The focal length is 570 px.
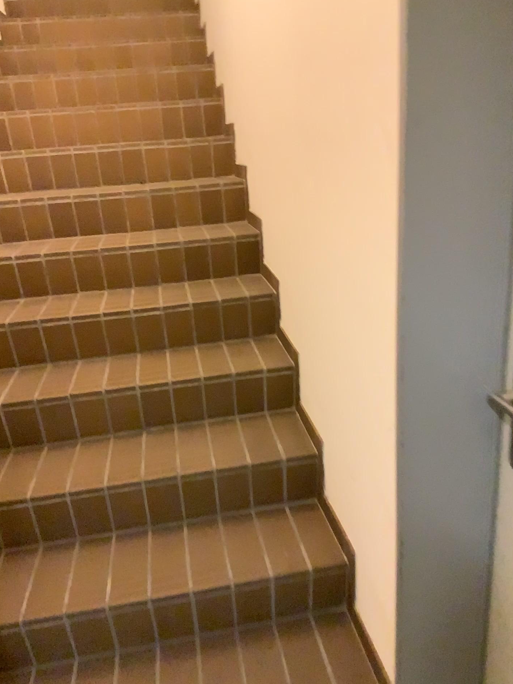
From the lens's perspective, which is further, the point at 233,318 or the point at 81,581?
the point at 233,318

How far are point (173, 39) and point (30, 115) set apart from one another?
1.07 metres

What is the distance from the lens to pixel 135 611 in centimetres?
147

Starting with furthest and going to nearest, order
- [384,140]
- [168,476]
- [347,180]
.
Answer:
[168,476] → [347,180] → [384,140]

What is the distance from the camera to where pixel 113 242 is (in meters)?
2.39

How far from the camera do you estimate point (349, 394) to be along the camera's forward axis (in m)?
1.39

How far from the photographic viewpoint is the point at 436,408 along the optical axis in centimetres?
101

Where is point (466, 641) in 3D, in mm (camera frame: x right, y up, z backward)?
(432, -616, -1190)

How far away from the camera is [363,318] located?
1.22m

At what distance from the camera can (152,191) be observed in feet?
8.47

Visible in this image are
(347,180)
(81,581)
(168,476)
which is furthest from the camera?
(168,476)

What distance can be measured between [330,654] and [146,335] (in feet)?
3.85

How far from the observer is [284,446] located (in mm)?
1831

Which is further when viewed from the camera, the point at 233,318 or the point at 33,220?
the point at 33,220

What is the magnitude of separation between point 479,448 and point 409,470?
0.13 meters

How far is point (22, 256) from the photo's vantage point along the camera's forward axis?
2269 mm

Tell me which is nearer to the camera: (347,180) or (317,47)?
(347,180)

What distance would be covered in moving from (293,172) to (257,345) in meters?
0.68

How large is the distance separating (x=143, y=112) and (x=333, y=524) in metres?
2.30

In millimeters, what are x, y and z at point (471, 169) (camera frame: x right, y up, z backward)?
(337, 270, -898)

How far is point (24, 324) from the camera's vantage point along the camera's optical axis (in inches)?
79.6

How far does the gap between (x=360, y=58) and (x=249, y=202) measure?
1433mm

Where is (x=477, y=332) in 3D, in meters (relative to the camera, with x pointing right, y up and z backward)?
(0.38, 0.02, -1.00)
